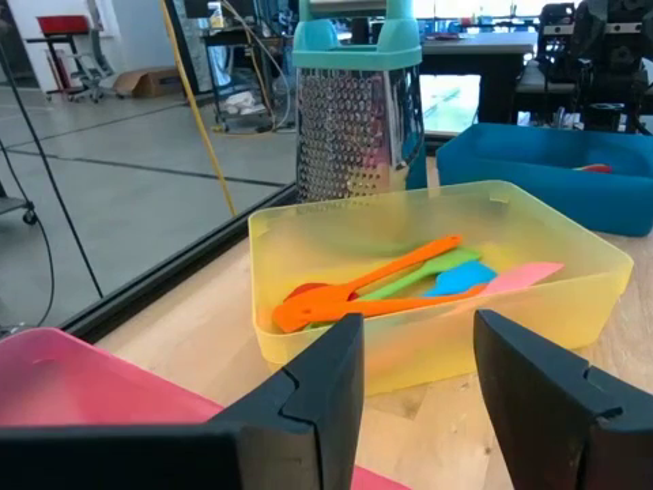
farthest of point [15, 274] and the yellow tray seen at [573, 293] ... point [15, 274]
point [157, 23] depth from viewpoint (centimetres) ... 558.3
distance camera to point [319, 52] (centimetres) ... 40.8
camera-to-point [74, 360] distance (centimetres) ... 25.2
